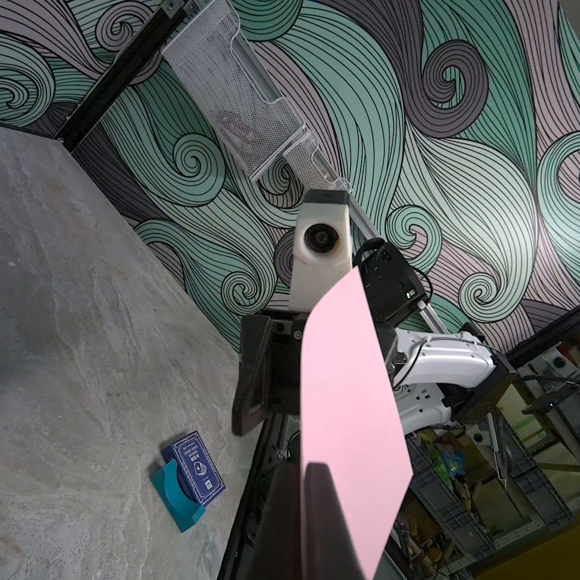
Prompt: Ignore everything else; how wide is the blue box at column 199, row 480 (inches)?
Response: 2 inches

